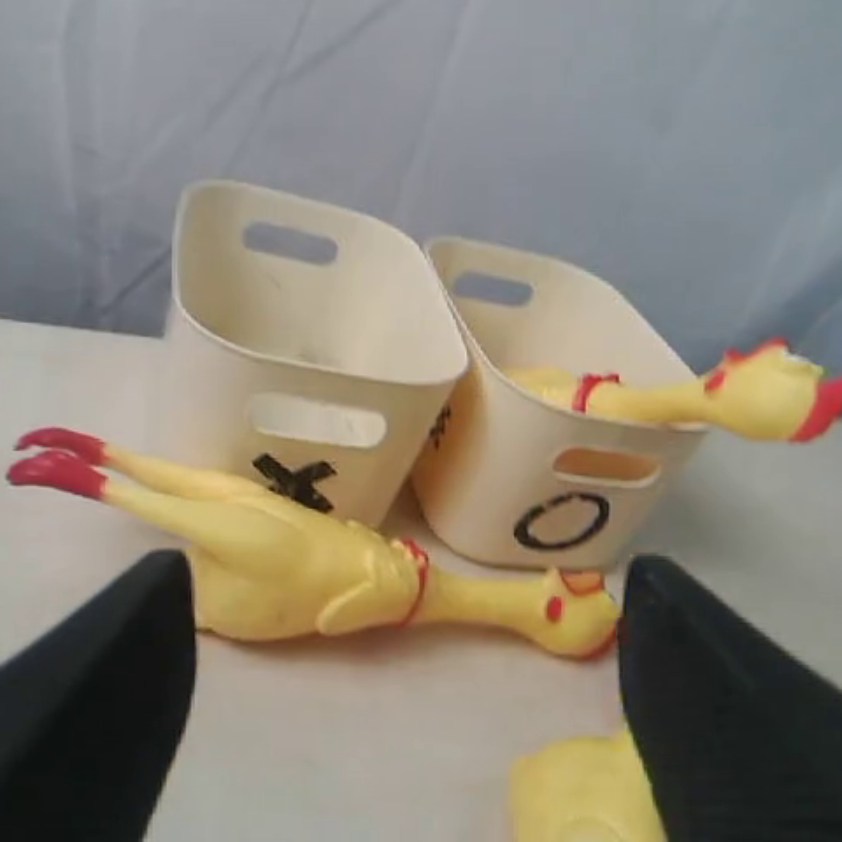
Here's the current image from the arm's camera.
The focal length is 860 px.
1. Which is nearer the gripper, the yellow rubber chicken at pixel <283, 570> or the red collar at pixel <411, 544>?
The yellow rubber chicken is the nearer one.
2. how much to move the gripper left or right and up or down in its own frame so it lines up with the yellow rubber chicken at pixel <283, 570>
Shift 0.063 m to the left and 0.173 m down.
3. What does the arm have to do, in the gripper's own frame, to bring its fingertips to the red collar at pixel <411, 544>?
Measured from the fingertips in the gripper's frame, the red collar at pixel <411, 544> lies 0.003 m to the right, 0.195 m down and 0.338 m forward.
